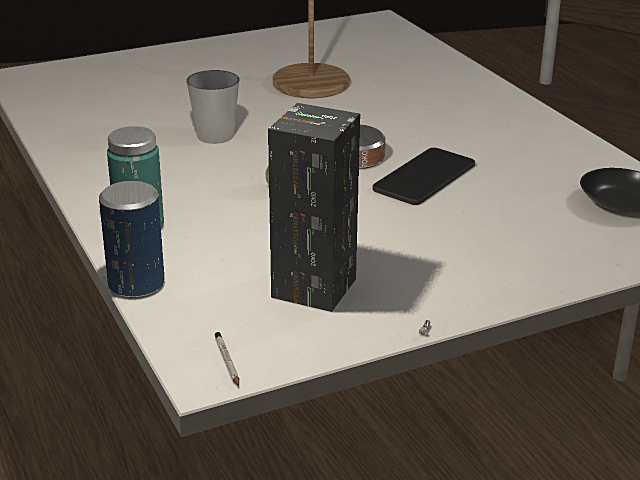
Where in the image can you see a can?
(132, 238)

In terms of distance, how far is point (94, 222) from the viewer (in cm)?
143.0

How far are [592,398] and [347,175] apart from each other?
128.2 cm

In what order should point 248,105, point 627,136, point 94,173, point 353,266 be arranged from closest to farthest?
point 353,266 → point 94,173 → point 248,105 → point 627,136

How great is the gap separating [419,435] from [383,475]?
0.140 meters

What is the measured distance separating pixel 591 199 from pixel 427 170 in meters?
0.229

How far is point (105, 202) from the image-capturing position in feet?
4.013

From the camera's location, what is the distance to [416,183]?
1513mm

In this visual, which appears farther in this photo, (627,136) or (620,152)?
(627,136)

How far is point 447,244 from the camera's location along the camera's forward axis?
138.7 cm

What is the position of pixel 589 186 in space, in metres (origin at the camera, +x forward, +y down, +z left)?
(1.500, -0.072, -0.365)

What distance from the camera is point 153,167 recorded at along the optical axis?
4.460ft

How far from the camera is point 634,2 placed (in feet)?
7.848

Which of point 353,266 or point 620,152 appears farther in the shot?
point 620,152

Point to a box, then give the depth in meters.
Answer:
(313, 204), 1.194 meters

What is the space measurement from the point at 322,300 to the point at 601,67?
9.649 feet

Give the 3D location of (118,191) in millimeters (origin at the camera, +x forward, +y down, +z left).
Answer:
(1243, -54, 226)

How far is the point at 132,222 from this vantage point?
1.223m

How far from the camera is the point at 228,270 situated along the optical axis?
1330mm
